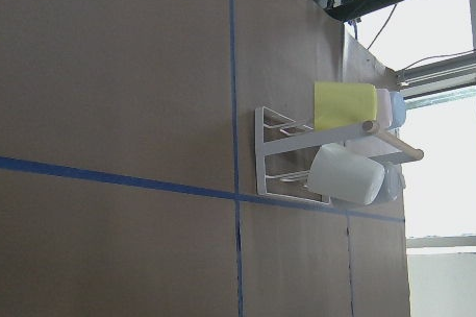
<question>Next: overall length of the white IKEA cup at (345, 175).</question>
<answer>about 92 mm</answer>
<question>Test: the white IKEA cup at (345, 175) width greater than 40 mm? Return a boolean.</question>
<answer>true</answer>
